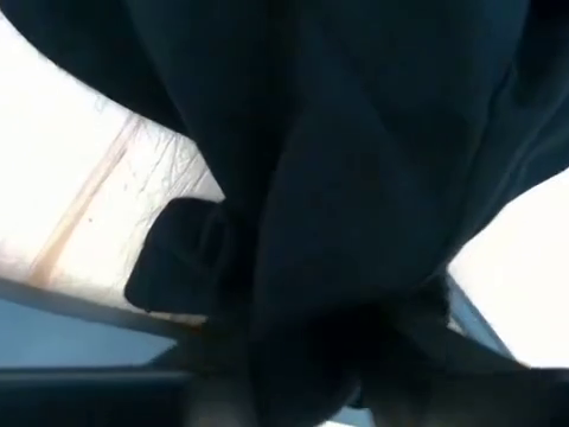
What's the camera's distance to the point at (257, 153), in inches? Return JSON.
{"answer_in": 4}
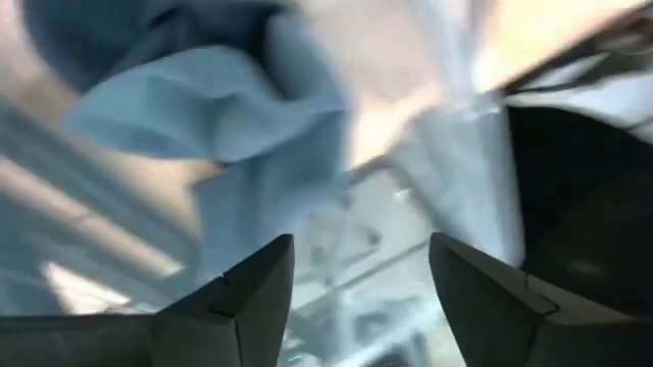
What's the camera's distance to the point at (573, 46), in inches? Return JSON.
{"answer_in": 12}
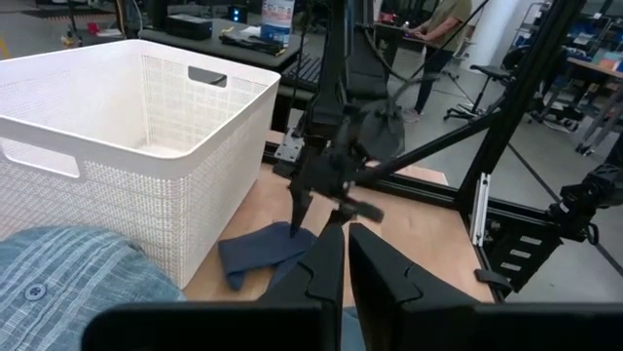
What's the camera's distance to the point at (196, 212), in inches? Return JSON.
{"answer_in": 14}
